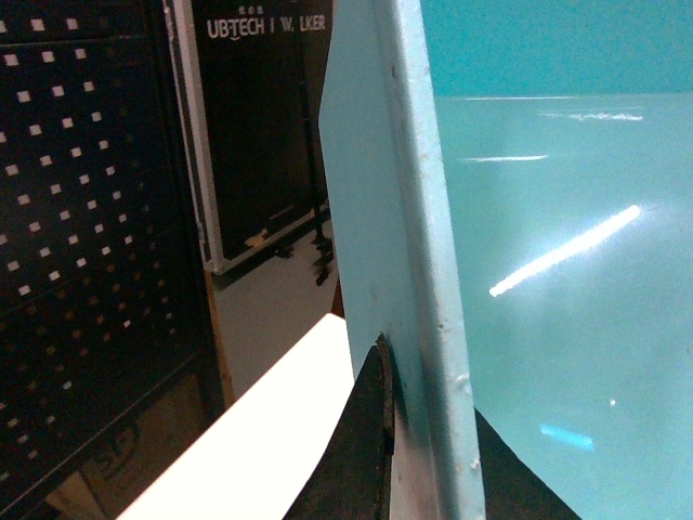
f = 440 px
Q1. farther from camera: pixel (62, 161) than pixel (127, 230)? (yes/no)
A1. no

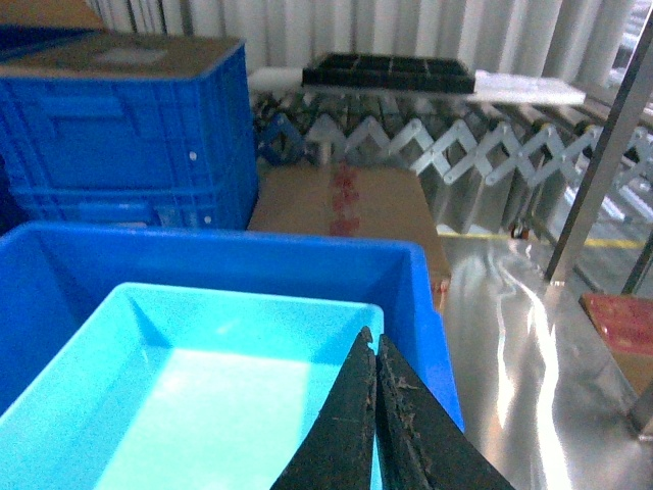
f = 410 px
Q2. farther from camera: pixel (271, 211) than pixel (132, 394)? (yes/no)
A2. yes

